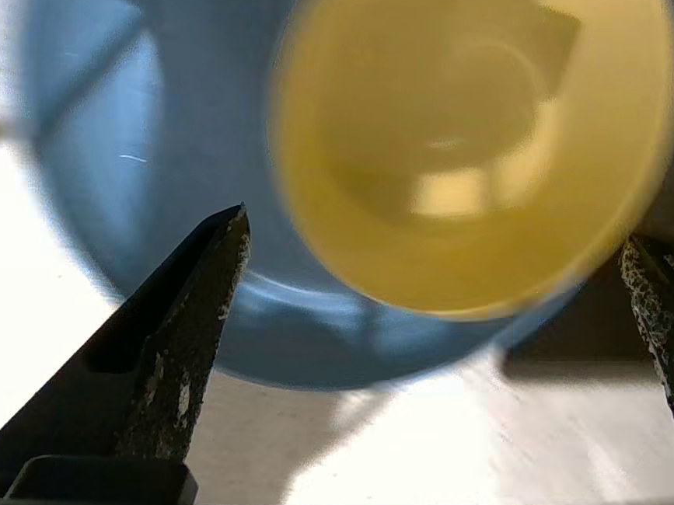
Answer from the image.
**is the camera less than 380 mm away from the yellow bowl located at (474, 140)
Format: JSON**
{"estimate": true}

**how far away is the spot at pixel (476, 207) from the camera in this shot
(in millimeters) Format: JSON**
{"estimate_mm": 196}

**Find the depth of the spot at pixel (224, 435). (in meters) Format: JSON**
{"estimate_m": 0.249}

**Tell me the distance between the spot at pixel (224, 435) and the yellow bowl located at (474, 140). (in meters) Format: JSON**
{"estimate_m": 0.180}

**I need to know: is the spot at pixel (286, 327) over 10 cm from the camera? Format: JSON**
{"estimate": true}

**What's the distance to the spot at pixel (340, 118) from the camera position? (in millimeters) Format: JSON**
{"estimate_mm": 180}

